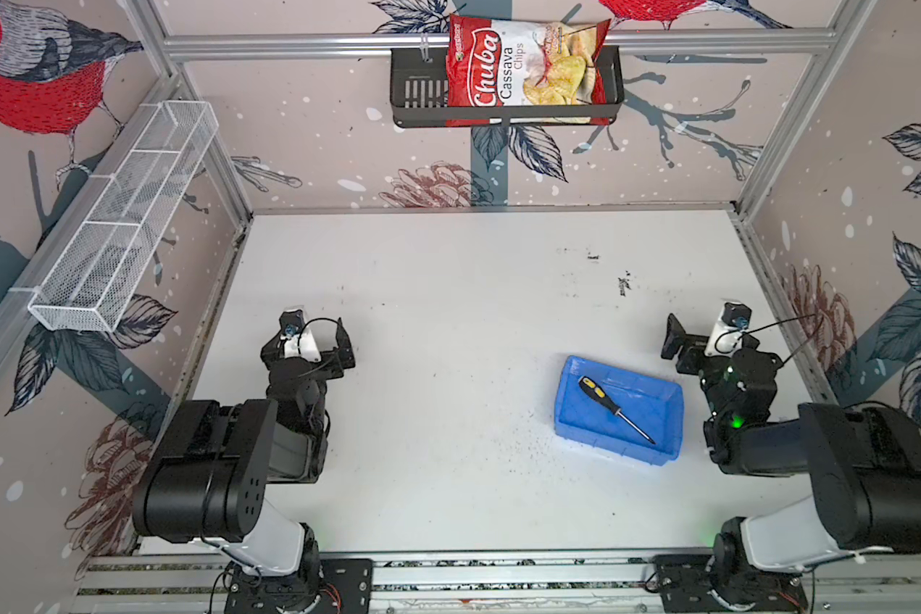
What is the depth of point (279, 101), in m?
1.065
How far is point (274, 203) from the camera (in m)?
1.258
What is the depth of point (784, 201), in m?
1.180
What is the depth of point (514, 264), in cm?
113.1
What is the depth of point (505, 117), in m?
0.916
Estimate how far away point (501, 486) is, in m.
0.852
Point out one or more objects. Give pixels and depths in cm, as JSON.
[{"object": "black yellow screwdriver", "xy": [595, 389], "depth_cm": 91.9}, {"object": "blue plastic bin", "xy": [656, 406], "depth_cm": 92.0}, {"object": "white wire mesh shelf", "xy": [90, 288], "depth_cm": 70.7}]
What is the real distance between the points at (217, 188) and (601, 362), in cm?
90.2
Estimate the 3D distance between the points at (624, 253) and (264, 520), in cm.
87.3
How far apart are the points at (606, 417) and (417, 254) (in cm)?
51.1
